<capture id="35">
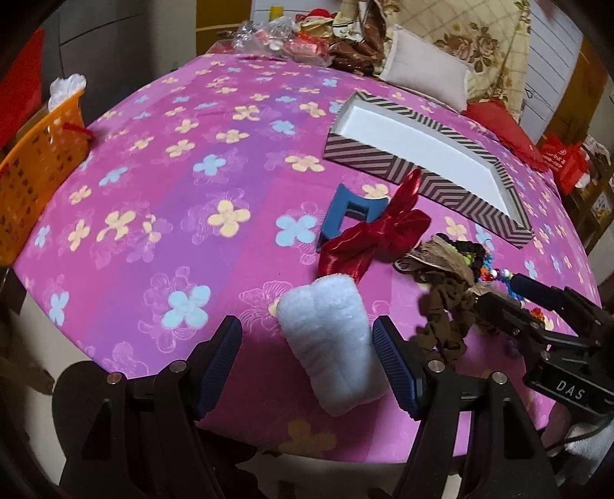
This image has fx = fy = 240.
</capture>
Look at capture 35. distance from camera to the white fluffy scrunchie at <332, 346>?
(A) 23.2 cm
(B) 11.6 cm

B

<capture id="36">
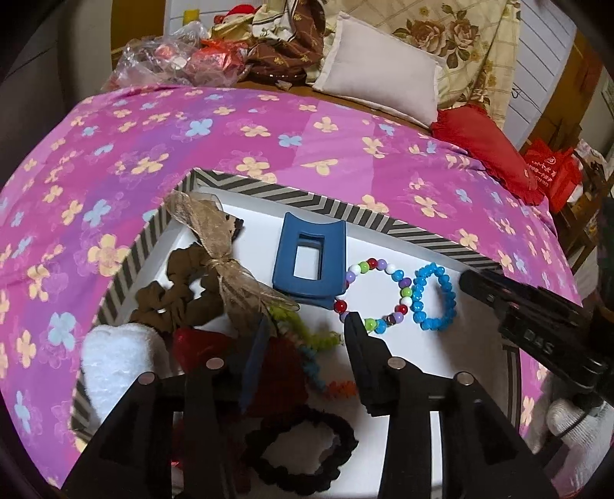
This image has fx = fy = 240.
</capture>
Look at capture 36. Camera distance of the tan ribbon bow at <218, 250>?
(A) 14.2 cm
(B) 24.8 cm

A

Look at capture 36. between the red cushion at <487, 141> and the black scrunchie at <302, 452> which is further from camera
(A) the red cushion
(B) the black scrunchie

A

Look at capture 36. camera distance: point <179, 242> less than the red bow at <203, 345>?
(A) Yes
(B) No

B

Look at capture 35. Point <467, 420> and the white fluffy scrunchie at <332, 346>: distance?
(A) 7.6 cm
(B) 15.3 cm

B

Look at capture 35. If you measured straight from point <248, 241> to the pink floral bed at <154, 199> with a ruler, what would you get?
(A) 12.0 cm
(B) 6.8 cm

A

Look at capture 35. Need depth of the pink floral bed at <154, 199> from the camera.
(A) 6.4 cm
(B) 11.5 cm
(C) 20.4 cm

C

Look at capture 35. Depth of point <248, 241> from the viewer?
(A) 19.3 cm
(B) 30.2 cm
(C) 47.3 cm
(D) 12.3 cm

A

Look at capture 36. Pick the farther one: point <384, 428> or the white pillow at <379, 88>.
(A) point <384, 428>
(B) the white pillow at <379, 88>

B

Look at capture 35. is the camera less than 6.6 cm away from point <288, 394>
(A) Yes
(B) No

B

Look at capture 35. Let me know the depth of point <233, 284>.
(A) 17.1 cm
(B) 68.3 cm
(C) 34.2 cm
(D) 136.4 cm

A

